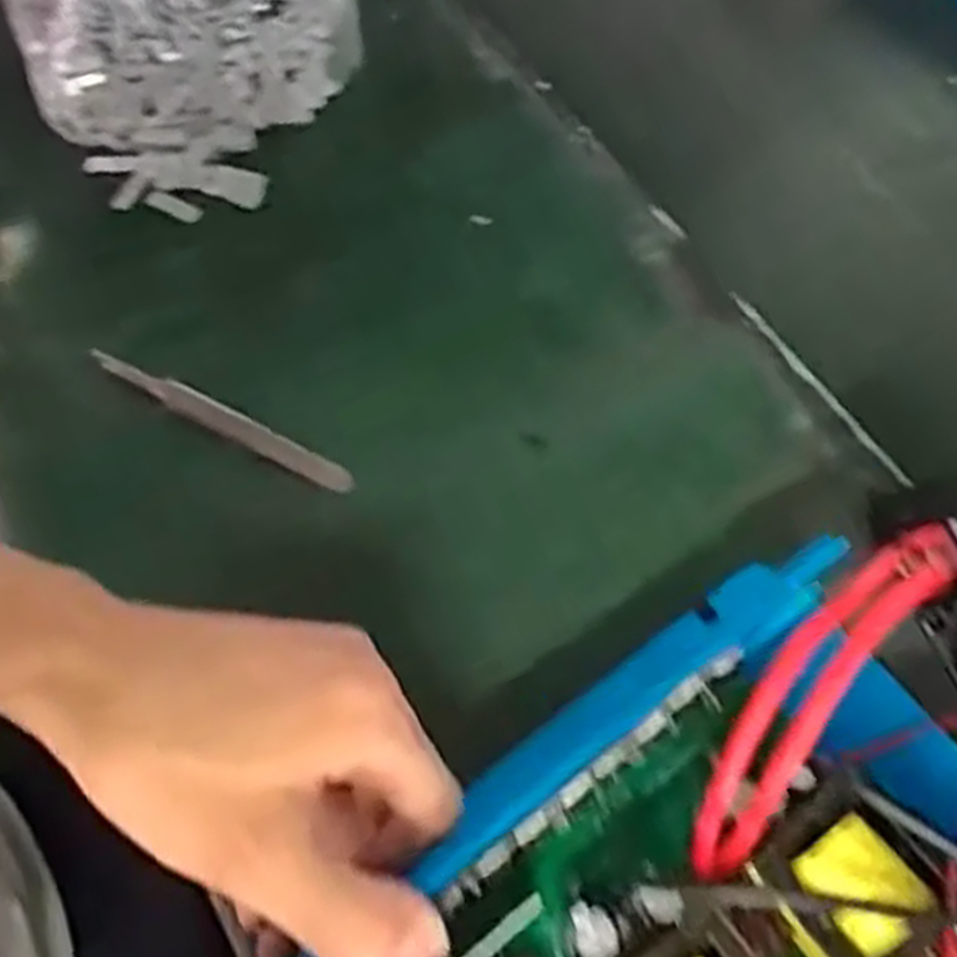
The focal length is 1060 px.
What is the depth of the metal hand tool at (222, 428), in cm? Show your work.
Edges: (89, 354), (355, 488)
True span parallel to the image plane: about 12.0 cm
Apparent span = sqrt((355 - 89)^2 + (488 - 354)^2) = 298 px
Depth = focal length * true span / apparent span = 1060 * 12.0 / 298 = 42.7 cm
